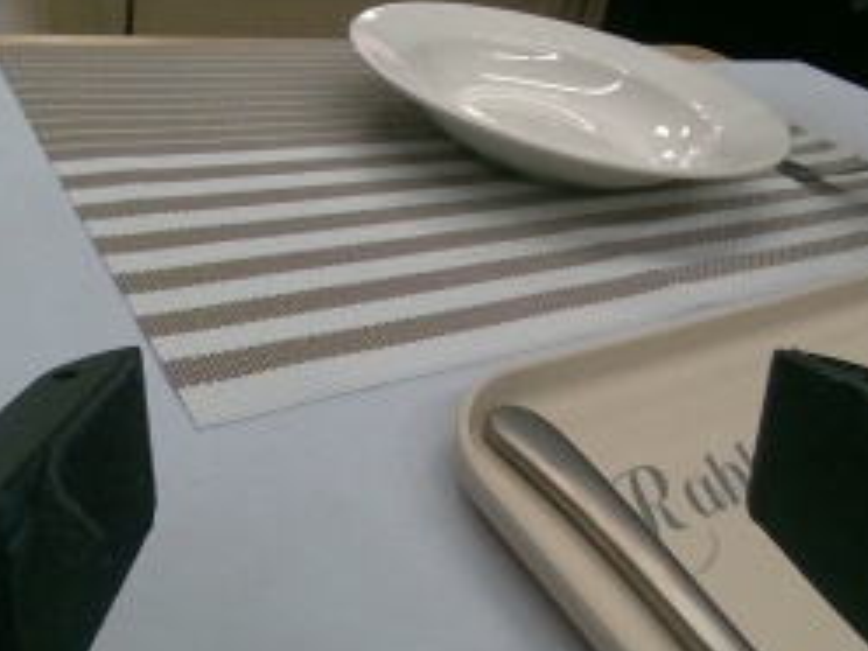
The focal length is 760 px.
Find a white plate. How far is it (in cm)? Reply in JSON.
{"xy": [589, 110], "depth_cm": 41.6}
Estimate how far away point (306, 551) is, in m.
0.17
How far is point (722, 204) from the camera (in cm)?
36.7
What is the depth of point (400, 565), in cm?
16.7
